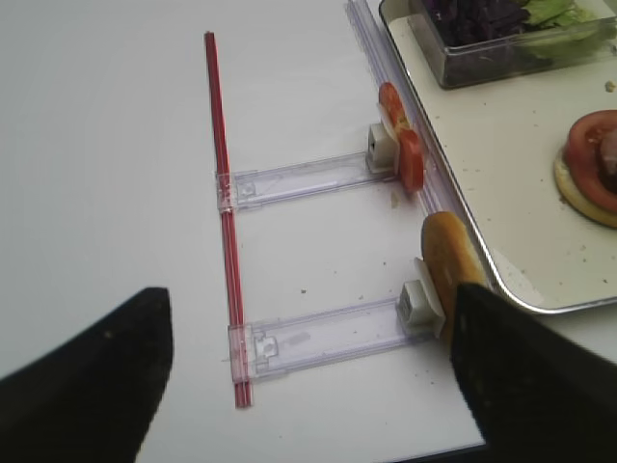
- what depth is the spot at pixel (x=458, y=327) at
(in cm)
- 11.8 centimeters.
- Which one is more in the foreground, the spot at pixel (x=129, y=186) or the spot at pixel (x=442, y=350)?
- The spot at pixel (x=442, y=350).
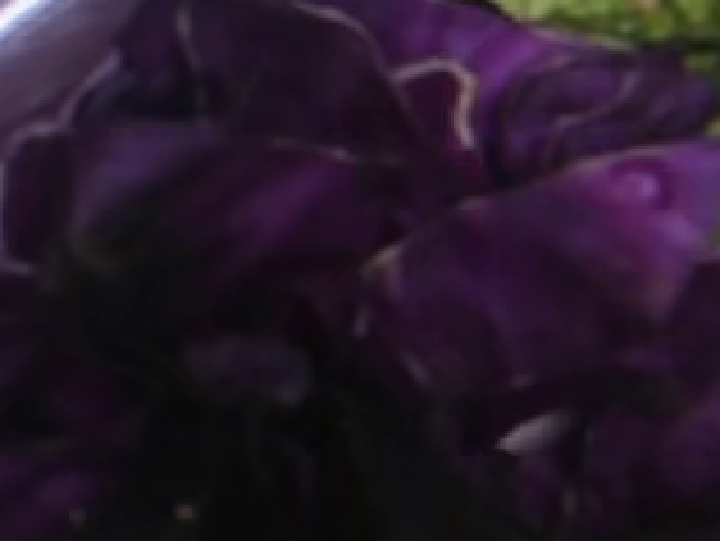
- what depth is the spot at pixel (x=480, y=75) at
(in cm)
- 12.1 centimeters.
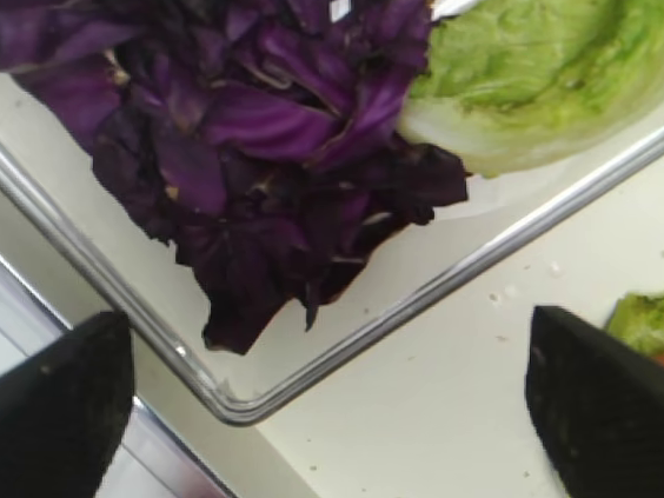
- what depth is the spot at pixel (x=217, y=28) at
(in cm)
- 13.9 centimeters.
